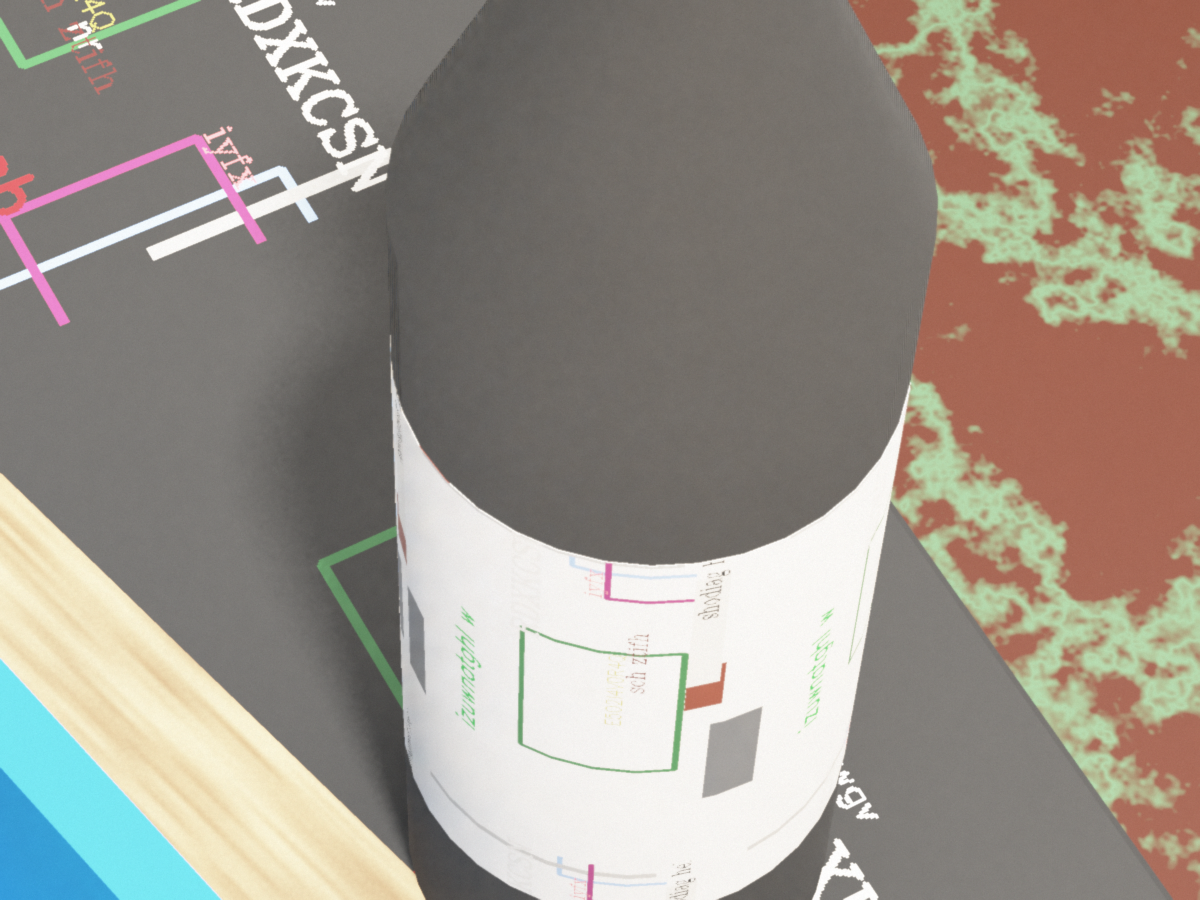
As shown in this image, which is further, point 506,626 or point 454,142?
point 506,626

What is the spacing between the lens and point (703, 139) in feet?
1.446

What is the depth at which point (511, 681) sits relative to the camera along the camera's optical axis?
0.531 meters

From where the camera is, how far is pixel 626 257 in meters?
0.450

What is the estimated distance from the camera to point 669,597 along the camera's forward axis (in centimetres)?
50.0

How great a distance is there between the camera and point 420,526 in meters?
0.521

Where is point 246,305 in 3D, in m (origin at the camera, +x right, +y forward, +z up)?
(-0.070, 0.701, 0.029)

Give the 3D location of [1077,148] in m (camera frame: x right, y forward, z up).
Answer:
(0.244, 1.804, 0.154)

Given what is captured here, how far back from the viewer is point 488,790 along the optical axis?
565 mm

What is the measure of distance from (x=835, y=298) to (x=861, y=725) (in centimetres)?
20.3

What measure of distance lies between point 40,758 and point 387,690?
0.351 ft

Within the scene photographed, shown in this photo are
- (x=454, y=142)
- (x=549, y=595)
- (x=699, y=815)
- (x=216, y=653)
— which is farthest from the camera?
(x=216, y=653)

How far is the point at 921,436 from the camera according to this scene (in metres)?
1.703

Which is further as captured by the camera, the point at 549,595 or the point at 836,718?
the point at 836,718

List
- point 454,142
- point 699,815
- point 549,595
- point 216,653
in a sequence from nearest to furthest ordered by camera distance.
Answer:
1. point 454,142
2. point 549,595
3. point 699,815
4. point 216,653

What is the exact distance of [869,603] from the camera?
55.4 centimetres

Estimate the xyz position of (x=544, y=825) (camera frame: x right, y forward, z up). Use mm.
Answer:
(-9, 564, -60)

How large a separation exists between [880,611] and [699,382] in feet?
0.699

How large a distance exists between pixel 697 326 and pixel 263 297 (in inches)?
10.21

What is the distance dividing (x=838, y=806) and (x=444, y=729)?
107 millimetres

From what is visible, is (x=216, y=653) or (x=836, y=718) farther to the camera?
(x=216, y=653)

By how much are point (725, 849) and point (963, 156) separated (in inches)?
49.48

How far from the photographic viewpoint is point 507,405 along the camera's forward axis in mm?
471
